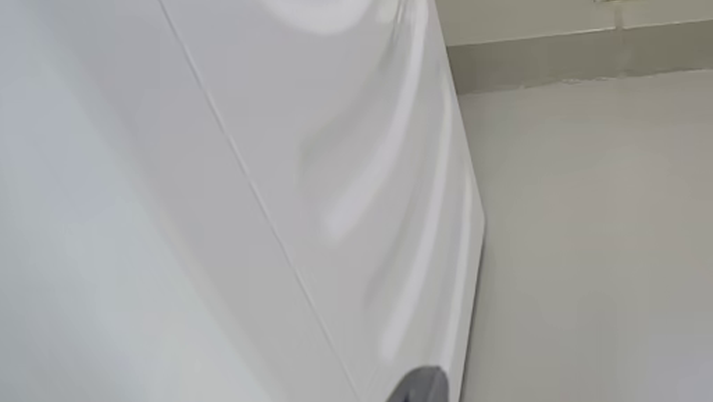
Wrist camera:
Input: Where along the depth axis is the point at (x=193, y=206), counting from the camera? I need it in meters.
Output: I'd say 0.259 meters.
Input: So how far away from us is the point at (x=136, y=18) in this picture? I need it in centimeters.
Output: Approximately 24.3 centimeters.
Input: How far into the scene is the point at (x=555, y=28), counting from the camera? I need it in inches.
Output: Close to 36.2 inches.
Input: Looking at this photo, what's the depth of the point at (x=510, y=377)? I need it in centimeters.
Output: Somewhere near 56.5 centimeters.
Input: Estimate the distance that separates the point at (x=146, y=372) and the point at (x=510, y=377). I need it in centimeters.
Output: I'd say 35.3 centimeters.
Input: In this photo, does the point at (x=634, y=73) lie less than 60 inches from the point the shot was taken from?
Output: yes
